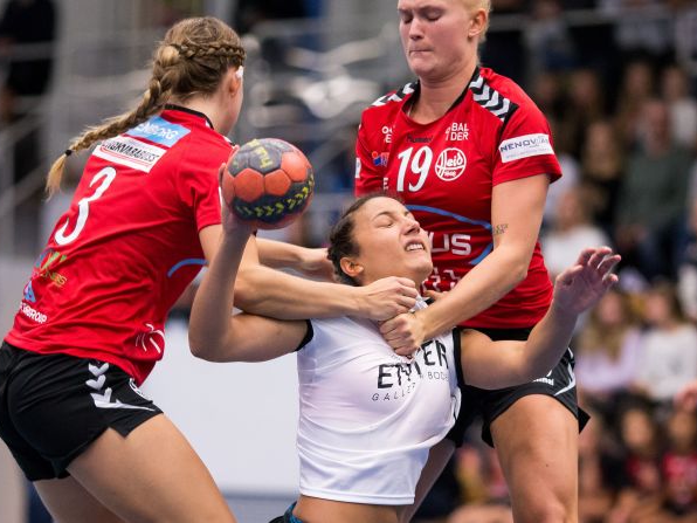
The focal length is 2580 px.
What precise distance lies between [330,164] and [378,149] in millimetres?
12579

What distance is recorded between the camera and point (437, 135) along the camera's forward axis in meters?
9.82

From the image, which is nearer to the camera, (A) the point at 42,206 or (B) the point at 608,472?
(B) the point at 608,472

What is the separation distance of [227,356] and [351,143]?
1421 cm

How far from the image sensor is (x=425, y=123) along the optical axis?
32.7ft

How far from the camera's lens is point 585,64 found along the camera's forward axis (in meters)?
21.7

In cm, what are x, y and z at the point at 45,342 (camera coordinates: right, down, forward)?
(-100, 27, 852)

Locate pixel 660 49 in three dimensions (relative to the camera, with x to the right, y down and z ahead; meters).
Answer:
(2.59, -1.76, 21.46)

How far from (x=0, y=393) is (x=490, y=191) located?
210cm

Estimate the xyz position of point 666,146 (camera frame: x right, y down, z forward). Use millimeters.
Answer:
(2461, -888, 19995)

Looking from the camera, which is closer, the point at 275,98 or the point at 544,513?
the point at 544,513

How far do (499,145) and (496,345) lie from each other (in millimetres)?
814

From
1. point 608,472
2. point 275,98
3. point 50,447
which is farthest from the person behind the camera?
point 275,98

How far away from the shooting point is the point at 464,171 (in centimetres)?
963

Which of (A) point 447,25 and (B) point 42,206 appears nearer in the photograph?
(A) point 447,25

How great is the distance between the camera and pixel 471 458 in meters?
19.0

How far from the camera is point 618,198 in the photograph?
20.4 meters

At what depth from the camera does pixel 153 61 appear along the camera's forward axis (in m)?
9.46

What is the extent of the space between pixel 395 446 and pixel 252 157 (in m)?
1.39

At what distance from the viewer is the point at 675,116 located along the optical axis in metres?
20.3

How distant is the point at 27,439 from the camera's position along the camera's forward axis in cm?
853

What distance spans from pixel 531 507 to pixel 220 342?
1771 millimetres

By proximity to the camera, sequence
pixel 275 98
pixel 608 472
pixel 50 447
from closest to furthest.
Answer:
pixel 50 447
pixel 608 472
pixel 275 98
